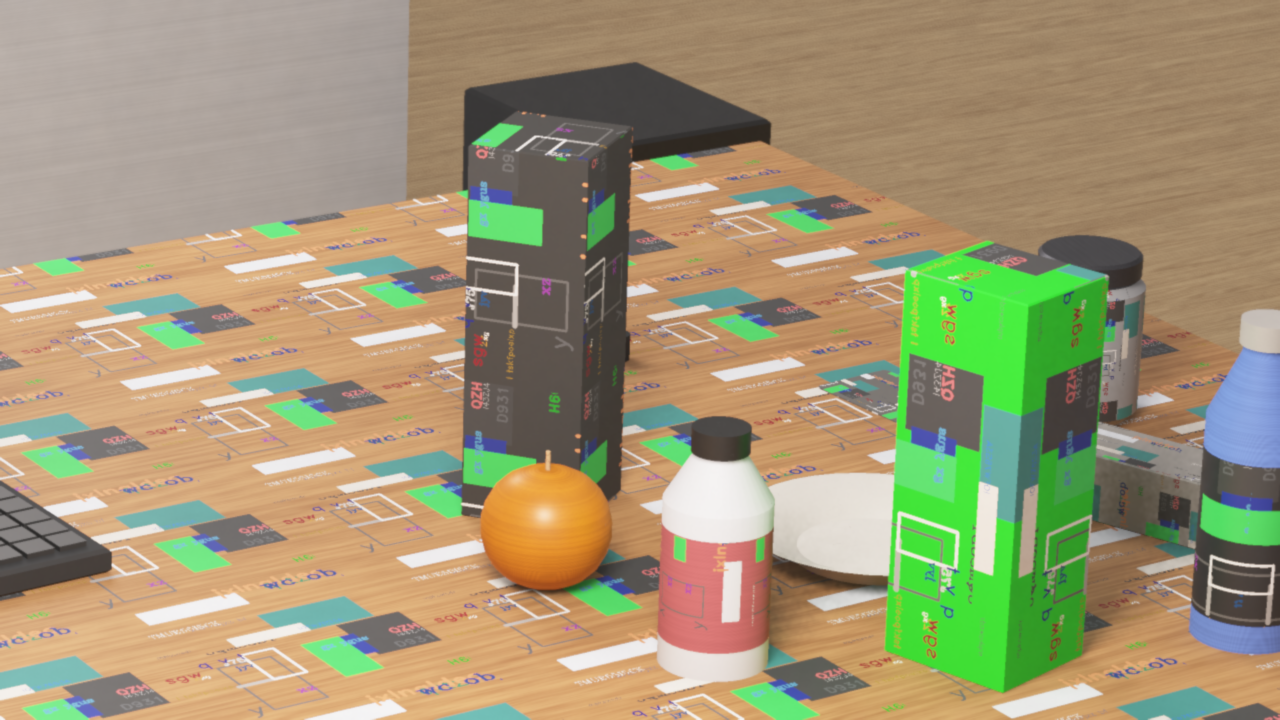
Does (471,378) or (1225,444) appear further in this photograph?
(471,378)

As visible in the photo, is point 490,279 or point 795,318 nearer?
point 490,279

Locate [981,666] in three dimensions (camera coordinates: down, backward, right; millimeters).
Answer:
(153, -2249, 171)

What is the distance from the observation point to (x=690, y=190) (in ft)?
9.89

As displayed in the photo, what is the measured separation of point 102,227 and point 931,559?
7.859 feet

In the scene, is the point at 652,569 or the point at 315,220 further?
the point at 315,220

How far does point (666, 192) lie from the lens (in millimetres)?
3008

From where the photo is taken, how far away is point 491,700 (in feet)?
7.27

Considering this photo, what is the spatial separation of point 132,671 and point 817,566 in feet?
1.20

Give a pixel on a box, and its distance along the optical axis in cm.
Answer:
(995, 464), 221.2 cm

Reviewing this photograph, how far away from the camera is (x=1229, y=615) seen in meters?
2.30

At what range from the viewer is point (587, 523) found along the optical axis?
2324 millimetres

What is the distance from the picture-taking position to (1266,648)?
90.62 inches

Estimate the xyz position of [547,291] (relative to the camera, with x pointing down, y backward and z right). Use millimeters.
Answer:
(-36, -2387, -49)

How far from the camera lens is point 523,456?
7.949 feet

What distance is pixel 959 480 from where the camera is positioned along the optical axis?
2230 mm

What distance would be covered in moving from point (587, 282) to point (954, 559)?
27.0cm

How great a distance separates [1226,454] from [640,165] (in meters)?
0.86
